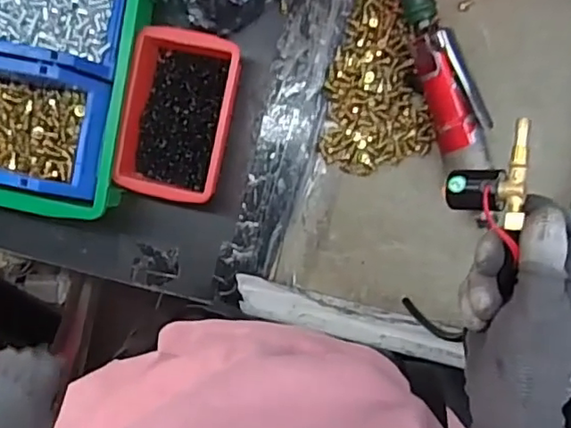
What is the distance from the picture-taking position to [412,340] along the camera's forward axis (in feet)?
2.036

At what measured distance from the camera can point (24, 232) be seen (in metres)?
0.625

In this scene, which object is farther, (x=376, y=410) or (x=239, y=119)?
(x=239, y=119)

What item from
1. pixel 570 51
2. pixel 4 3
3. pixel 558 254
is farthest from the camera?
pixel 570 51

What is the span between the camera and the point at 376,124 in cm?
60.0

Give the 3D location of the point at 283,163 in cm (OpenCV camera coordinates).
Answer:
(-0.3, -5.0, 60.7)

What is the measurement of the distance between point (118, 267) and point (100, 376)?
0.202 meters

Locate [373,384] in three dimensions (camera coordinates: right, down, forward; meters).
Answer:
(0.060, 0.118, 0.411)

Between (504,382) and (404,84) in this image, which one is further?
(404,84)

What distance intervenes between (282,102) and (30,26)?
0.240 m

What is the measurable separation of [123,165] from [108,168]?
2.3 cm

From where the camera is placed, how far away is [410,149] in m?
0.601

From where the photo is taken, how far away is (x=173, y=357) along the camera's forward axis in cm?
42.2

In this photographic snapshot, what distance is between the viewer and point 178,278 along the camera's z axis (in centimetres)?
62.0

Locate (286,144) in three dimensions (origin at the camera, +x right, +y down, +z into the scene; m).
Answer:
(0.000, -0.069, 0.606)

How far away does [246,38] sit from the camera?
1.993ft

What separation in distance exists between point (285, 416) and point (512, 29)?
450mm

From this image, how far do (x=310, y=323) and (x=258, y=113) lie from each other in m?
0.219

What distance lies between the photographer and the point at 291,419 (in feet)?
1.057

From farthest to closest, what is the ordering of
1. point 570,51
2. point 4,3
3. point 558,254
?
1. point 570,51
2. point 4,3
3. point 558,254

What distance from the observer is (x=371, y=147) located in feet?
1.976

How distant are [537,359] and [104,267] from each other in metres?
0.445

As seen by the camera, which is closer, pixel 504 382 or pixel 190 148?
pixel 504 382
